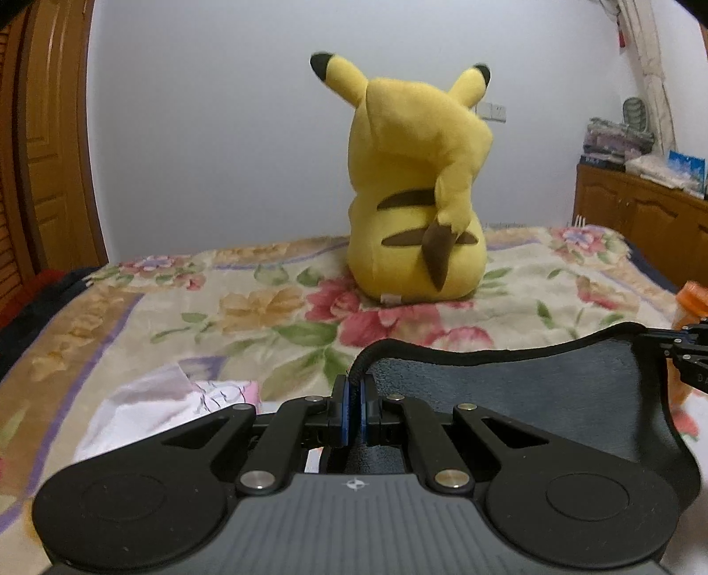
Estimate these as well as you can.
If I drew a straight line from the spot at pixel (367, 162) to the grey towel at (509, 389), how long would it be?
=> 400 millimeters
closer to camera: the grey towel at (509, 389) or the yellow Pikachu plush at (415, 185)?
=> the grey towel
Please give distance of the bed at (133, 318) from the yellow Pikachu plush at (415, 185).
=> 484 millimeters
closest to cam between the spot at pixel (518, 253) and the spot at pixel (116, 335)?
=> the spot at pixel (116, 335)
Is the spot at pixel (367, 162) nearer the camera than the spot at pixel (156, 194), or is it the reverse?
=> the spot at pixel (367, 162)
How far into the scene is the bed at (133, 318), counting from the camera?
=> 440 millimeters
